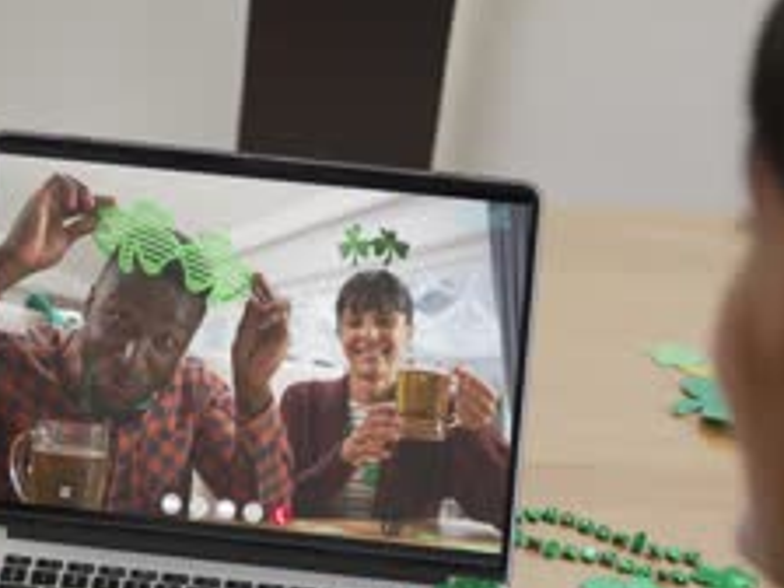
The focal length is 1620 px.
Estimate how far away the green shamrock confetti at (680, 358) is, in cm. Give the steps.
Endpoints: (649, 350), (711, 367)
Actual size ≈ 4.7 cm
Apparent size = √((711 - 649)² + (367 - 350)²) = 64 px
Distance from the camera = focal length × actual size / apparent size = 1620 × 4.7 / 64 = 119.0 cm
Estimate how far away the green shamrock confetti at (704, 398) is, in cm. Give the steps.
Endpoints: (671, 410), (729, 410)
Actual size ≈ 4.1 cm
Apparent size = 729 - 671 = 58 px
Distance from the camera = focal length × actual size / apparent size = 1620 × 4.1 / 58 = 114.5 cm
